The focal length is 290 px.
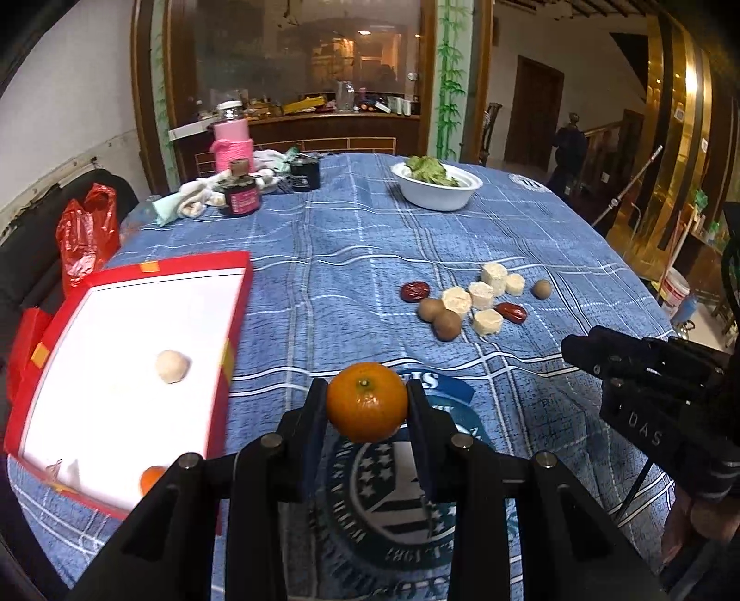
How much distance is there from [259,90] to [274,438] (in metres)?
1.55

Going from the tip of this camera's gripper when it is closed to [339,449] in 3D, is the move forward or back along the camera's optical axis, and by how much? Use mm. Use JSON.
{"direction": "forward", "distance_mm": 28}

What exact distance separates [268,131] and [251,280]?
1090 mm

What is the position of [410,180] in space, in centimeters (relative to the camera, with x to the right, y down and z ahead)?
(6.2, -19.1, 37.7)

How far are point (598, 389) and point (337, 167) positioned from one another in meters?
0.59

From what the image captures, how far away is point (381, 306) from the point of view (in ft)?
0.85

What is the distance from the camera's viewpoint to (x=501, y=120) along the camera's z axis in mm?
3368

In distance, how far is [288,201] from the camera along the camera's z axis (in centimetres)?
42.6

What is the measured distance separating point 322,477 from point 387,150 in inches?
49.39

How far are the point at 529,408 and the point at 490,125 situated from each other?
8.835ft

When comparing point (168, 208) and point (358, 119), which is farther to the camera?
point (358, 119)

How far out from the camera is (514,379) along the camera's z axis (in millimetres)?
195

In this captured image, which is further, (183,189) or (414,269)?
(183,189)

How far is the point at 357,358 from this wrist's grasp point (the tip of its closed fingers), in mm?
79

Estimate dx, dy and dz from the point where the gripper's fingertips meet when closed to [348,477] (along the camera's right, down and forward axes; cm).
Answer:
(-1.0, 5.7, 1.0)

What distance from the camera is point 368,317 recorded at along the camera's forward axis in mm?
239

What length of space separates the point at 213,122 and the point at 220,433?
139.0 cm

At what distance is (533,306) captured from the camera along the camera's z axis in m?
0.27

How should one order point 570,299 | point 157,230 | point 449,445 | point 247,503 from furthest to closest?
point 157,230, point 570,299, point 449,445, point 247,503

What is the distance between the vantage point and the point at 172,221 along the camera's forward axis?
38.9cm

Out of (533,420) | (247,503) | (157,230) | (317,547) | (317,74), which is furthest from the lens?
(317,74)

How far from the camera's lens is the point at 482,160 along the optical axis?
217.0cm

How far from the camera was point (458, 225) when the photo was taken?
392mm

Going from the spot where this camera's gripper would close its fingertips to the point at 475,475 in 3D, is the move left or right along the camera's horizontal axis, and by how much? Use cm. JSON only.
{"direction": "right", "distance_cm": 2.8}

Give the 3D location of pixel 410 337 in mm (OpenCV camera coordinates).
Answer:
(36, 20, 233)

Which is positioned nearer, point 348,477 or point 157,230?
point 348,477

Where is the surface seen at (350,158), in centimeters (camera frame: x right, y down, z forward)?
(-3.7, -35.5, 58.8)
